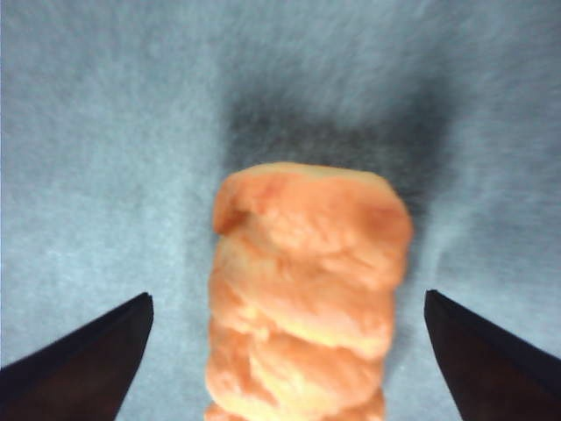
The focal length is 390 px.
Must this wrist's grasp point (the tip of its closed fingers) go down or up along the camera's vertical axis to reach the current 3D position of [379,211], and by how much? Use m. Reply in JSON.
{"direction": "up", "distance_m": 0.029}

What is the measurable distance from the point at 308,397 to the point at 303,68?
9.8 centimetres

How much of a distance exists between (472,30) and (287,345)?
0.105 meters

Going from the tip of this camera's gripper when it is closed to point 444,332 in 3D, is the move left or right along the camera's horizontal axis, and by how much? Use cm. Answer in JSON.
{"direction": "right", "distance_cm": 4.1}

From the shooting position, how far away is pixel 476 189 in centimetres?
12.8

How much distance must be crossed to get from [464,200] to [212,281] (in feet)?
0.278

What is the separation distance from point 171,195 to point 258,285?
2.44 inches

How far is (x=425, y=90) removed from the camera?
0.405 ft

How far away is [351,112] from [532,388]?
89 millimetres

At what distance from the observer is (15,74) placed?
147 mm

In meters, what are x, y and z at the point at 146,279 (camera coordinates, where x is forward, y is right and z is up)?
(0.160, -0.057, -0.028)

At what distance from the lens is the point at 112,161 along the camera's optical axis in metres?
0.149

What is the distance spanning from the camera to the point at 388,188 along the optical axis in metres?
0.107

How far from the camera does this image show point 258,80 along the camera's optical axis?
0.132 metres

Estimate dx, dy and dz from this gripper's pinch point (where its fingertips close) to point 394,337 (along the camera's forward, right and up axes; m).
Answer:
(0.024, 0.039, -0.018)

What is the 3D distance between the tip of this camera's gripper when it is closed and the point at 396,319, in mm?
46

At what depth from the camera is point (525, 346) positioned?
8.6 centimetres

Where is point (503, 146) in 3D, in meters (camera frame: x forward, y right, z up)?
(0.123, 0.067, 0.020)

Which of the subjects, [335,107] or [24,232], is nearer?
[335,107]

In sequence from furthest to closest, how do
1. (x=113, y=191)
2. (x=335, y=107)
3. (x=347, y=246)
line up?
(x=113, y=191) → (x=335, y=107) → (x=347, y=246)

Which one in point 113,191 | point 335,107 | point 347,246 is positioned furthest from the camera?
point 113,191

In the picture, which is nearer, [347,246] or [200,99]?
[347,246]

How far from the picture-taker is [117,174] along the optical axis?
150mm

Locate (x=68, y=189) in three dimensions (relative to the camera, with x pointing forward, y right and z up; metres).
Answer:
(0.156, -0.086, 0.008)

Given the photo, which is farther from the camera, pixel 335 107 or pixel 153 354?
pixel 153 354

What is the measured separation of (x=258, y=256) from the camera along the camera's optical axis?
10.6cm

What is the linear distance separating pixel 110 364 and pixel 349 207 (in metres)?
0.071
